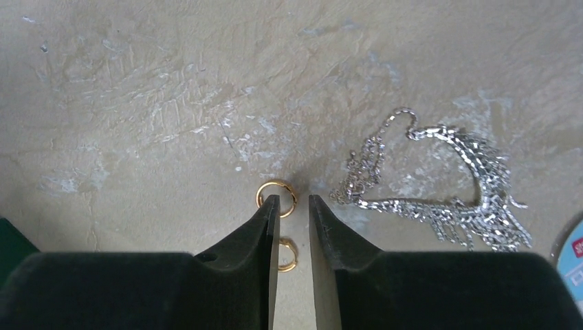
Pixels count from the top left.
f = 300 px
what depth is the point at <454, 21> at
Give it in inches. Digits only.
5.2
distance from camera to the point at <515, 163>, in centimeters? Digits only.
14.9
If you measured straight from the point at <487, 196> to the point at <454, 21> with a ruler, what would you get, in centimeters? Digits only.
8.8
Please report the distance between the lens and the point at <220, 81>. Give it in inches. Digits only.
5.7
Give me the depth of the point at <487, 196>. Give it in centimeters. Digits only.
15.5
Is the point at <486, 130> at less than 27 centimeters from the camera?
Yes.
